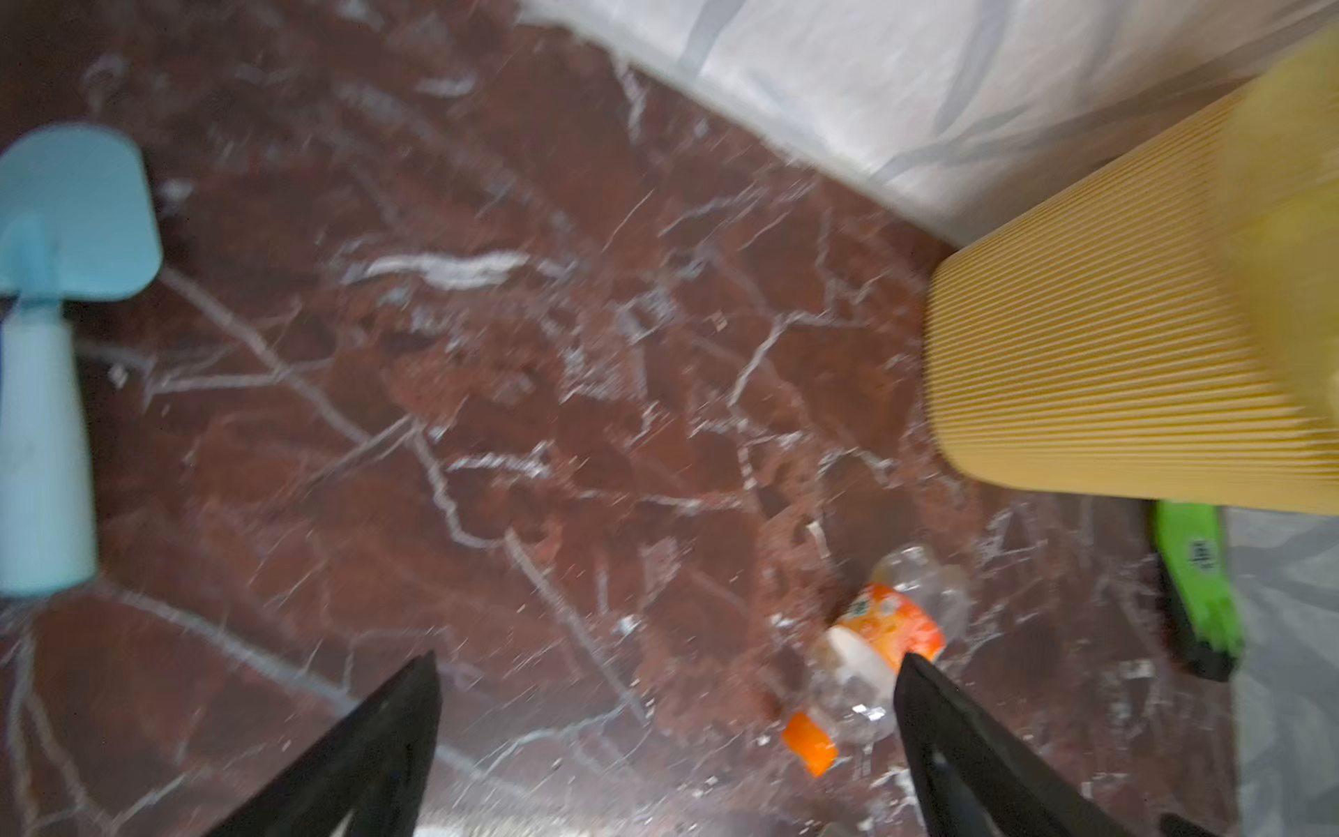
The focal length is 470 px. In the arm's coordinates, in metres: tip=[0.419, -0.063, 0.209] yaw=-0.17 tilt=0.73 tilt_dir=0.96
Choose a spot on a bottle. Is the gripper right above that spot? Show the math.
Bottle: at (909, 612)
Going straight down, the gripper lands at: (539, 571)
Offset right in the image ≈ 0.229 m
Offset up in the image ≈ -0.028 m
Image right, in the arm's axes = (cos(yaw), sin(yaw)) = (cos(-0.17), sin(-0.17)) = (0.986, -0.169)
Image up, in the arm's axes = (-sin(yaw), cos(yaw)) = (0.169, 0.986)
Move = offset right × image right + offset up × image up = 0.229 × (0.986, -0.169) + (-0.028) × (0.169, 0.986) = (0.221, -0.066) m
Goal = tip + move = (0.419, -0.063) + (0.221, -0.066) = (0.640, -0.129) m
Distance to move = √(0.221² + (-0.066)²) = 0.231 m
Lined up (within 0.02 m)? 0.231 ≥ 0.02, so no
